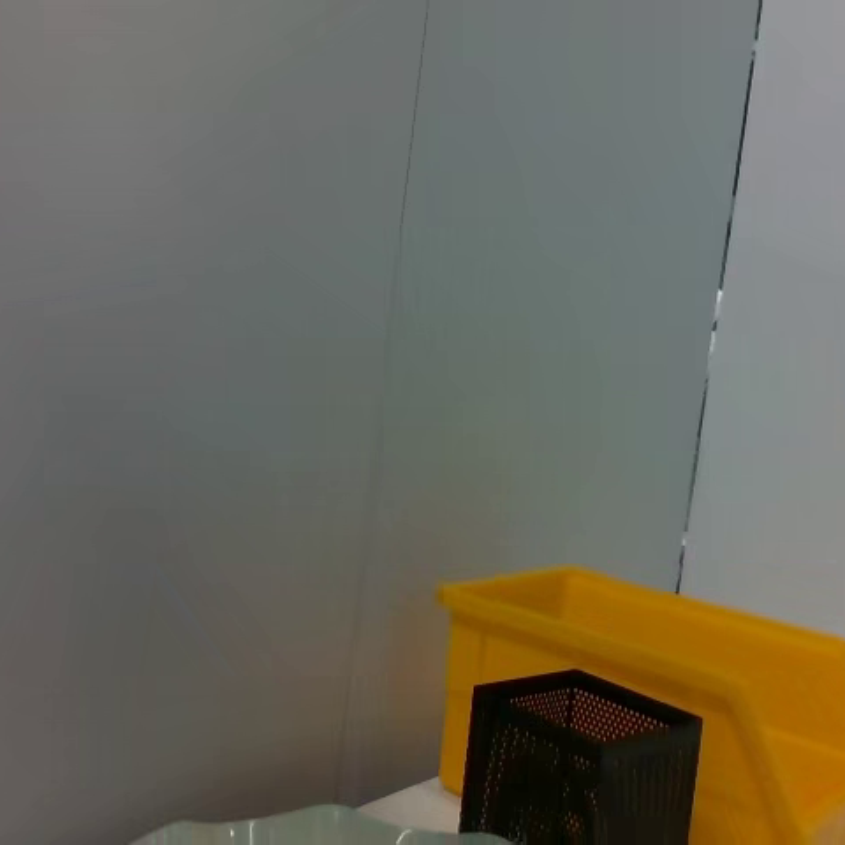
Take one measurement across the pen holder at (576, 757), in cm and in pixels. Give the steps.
Real size ≈ 9.6 cm
Edges: (468, 749), (697, 772)
Size in the image = √((697 - 468)² + (772 - 749)²) = 230 px
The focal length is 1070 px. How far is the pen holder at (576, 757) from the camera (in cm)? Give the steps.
Depth = focal length × real size / size in the image = 1070 × 9.6 / 230 = 44.7 cm
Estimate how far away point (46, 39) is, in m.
0.445
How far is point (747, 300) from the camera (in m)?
0.896
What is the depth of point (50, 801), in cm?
49.7
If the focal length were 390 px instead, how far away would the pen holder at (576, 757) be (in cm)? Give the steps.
Depth = focal length × real size / size in the image = 390 × 9.6 / 230 = 16.3 cm
